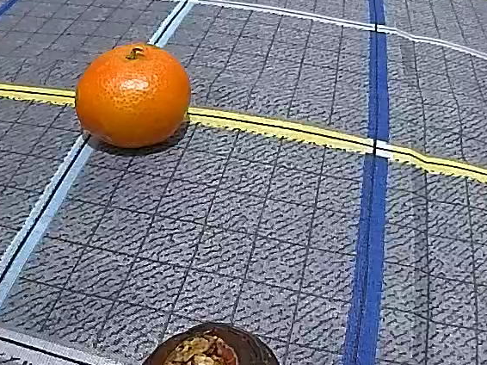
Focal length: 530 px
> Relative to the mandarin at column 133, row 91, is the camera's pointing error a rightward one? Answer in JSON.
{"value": "yes"}
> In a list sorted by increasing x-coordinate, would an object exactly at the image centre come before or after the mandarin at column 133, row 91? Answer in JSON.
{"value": "after"}
